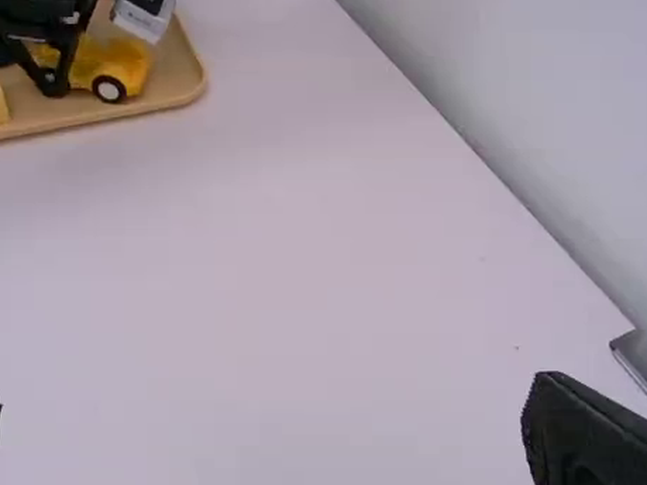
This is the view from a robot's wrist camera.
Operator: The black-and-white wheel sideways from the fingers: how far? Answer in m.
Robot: 0.128 metres to the left
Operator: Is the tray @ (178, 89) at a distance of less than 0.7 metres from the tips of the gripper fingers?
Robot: Yes
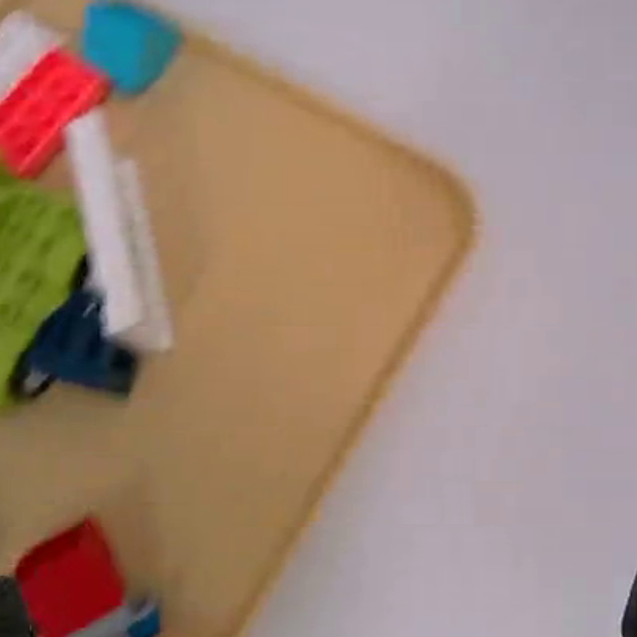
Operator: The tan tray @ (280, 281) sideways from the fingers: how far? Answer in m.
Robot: 0.021 metres to the left
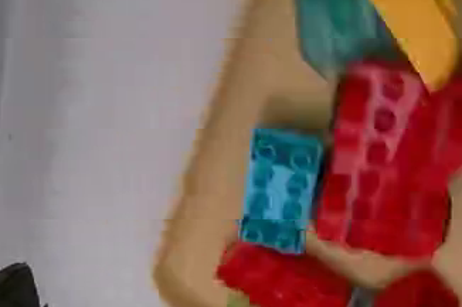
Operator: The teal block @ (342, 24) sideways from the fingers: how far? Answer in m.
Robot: 0.014 metres to the right
